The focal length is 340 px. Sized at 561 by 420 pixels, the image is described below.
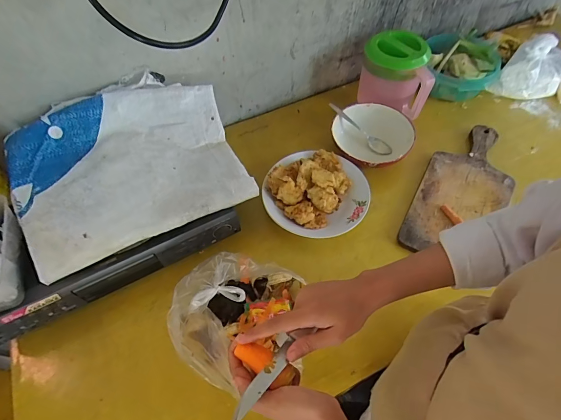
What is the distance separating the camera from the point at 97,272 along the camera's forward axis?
523mm

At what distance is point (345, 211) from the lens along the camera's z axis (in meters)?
0.647

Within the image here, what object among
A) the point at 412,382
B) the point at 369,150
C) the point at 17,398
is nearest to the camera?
the point at 412,382

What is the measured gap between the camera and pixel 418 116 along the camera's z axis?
0.764m

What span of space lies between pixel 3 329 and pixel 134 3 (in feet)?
1.732

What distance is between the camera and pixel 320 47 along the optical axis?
763 mm

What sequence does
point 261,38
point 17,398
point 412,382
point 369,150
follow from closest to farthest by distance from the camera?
1. point 412,382
2. point 17,398
3. point 261,38
4. point 369,150

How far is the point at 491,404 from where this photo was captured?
0.756 feet

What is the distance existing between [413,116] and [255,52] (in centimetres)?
38.4

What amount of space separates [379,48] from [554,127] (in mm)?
457

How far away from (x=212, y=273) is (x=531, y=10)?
4.021 feet

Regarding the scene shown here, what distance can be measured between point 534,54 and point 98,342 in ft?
3.504

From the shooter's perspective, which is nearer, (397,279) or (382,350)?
(397,279)

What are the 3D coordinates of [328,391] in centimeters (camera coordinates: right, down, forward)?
(7.3, 27.4, 50.7)

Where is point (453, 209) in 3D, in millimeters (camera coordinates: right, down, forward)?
(332, 0, 644)

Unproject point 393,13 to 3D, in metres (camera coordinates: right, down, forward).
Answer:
(0.263, -0.457, 0.780)

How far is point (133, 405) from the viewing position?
50.0 cm

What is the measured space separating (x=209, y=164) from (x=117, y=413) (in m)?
0.412

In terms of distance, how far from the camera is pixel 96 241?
0.501m

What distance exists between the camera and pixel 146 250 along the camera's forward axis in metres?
0.538

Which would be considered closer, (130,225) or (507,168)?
(130,225)

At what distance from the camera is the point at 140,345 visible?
54.9cm

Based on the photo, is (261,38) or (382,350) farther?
(261,38)
